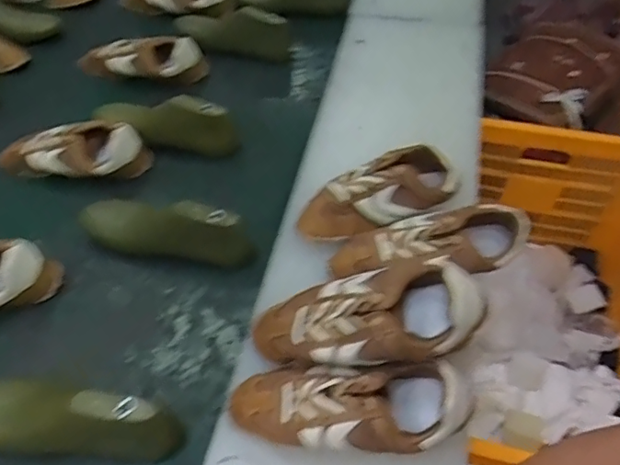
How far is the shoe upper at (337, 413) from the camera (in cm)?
51.1
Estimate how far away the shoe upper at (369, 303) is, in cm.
52.1
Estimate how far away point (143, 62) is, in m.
0.934
